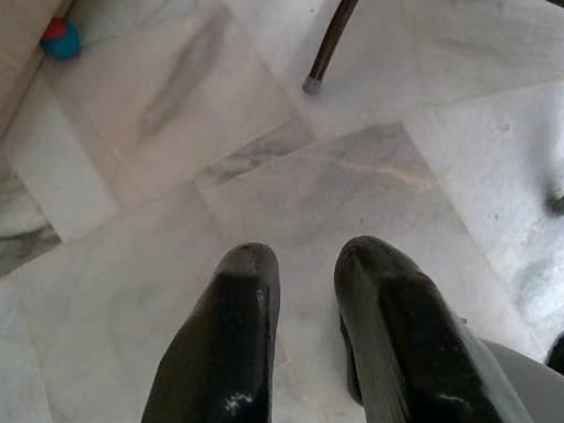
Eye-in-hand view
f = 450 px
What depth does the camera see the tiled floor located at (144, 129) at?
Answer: Roughly 0.735 meters.
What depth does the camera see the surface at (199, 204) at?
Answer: Roughly 0.705 meters.
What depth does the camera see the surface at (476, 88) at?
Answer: Roughly 0.692 meters.
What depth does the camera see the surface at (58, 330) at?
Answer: Roughly 0.703 meters.
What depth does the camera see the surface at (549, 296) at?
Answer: Roughly 0.640 meters.
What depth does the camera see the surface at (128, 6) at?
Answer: Roughly 0.776 meters.
